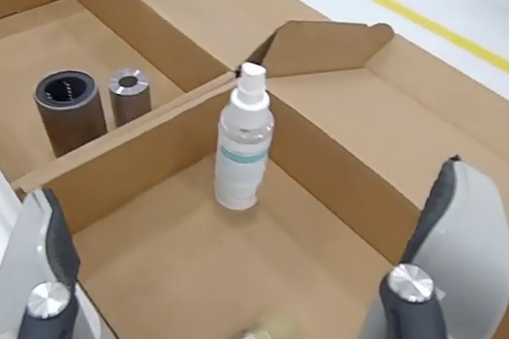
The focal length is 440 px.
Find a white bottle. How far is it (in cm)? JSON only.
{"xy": [246, 120], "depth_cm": 30.2}
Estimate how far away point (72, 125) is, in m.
0.360
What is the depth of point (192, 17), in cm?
47.8
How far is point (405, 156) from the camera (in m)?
0.372
